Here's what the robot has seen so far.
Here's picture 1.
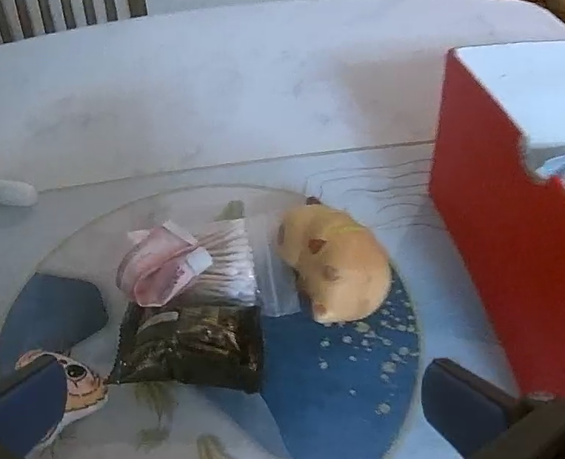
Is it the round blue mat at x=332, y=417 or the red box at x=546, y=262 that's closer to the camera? the red box
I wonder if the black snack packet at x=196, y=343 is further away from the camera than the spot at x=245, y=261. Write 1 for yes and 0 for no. 0
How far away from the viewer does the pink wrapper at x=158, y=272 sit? 10.4 in
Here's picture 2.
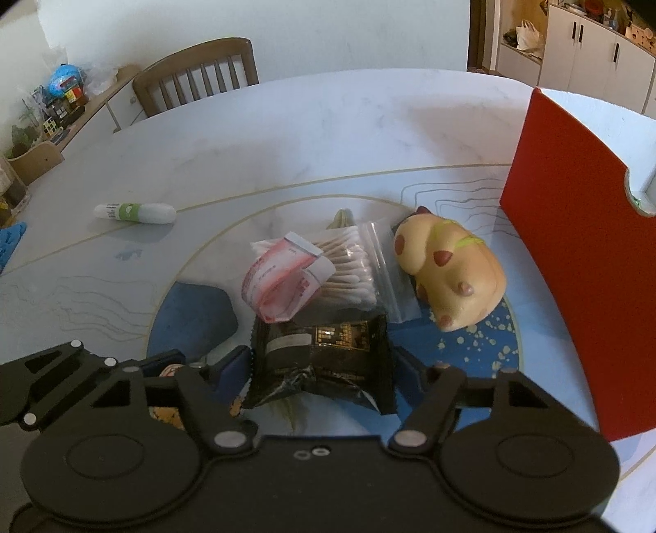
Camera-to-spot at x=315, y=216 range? 8.7 in
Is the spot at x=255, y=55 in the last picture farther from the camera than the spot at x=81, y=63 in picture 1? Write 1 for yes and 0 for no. 1
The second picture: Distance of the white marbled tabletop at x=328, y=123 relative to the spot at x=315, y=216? 5.7 in
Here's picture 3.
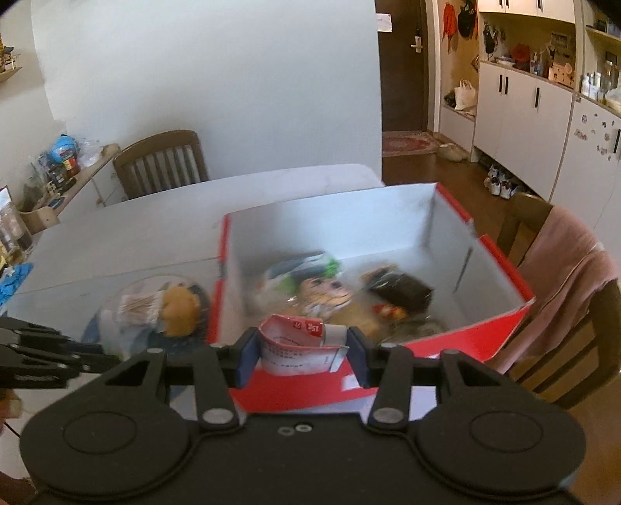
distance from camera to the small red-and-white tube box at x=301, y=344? 5.2 in
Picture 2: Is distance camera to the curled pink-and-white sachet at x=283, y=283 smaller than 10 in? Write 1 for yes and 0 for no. 1
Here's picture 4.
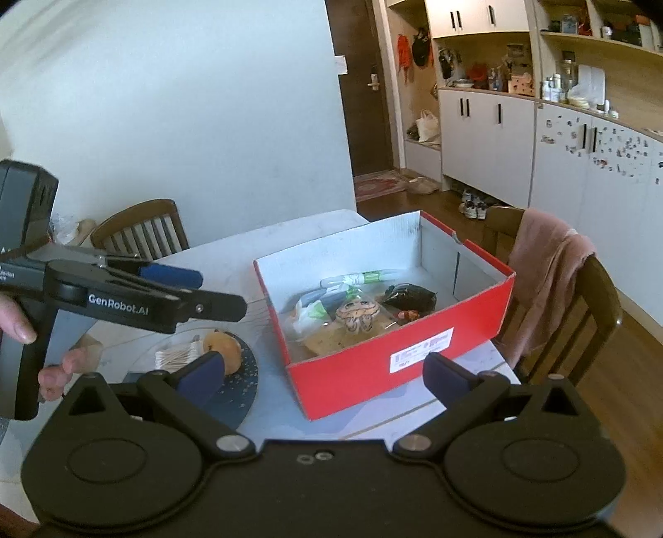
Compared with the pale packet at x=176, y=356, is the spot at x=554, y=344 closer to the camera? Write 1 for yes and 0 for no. 0
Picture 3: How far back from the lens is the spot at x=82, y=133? 38.2 in
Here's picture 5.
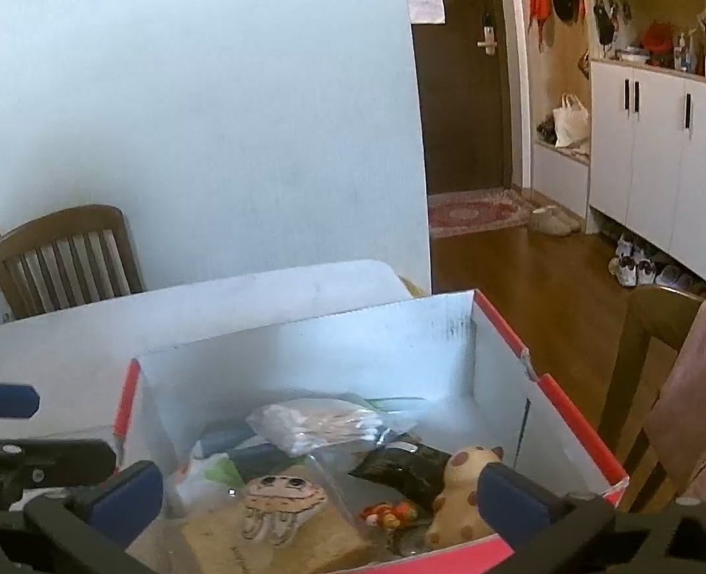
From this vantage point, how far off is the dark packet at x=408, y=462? 11.5 in
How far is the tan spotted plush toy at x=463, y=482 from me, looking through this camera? 10.0 in
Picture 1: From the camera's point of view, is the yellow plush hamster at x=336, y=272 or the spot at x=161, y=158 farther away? the spot at x=161, y=158
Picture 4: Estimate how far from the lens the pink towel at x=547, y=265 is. 19.3 in
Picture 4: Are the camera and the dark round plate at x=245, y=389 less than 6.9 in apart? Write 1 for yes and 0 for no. 0
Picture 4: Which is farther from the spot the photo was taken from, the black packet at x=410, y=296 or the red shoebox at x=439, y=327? the black packet
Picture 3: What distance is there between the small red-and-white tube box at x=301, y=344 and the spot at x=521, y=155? 83.8 in
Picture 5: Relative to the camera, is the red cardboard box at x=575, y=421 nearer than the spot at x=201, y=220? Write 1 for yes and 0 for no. 1
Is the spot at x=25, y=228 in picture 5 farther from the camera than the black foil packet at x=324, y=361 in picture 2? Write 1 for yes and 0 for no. 1
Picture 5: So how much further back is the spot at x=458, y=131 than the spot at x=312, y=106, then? 61.6 in
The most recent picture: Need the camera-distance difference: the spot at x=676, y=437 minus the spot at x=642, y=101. -49.5 in
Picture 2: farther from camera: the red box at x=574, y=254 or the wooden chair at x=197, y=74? the wooden chair
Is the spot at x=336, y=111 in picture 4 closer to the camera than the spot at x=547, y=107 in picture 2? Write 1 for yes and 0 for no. 0
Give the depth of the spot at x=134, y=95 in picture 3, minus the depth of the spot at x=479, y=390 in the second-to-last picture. 33.7 in
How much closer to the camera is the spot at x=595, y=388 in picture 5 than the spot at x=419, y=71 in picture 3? 30.7 in
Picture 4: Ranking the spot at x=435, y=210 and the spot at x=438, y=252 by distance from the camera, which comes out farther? the spot at x=435, y=210
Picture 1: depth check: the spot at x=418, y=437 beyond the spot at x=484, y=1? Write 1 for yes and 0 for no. 0
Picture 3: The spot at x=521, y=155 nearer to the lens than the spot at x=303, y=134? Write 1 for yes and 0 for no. 0
